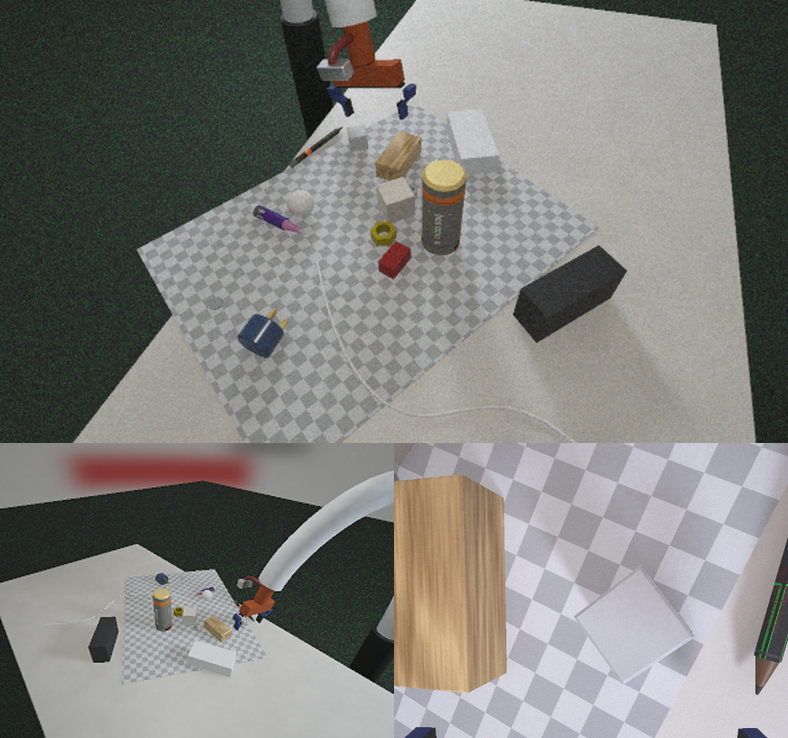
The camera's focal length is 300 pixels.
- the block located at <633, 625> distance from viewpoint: 0.10 meters
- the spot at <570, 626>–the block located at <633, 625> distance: 0.04 meters
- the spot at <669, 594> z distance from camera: 0.13 meters
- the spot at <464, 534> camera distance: 0.12 meters
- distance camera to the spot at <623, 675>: 0.10 meters
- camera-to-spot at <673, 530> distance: 0.13 meters
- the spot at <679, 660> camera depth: 0.13 meters
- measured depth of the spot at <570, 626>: 0.14 meters
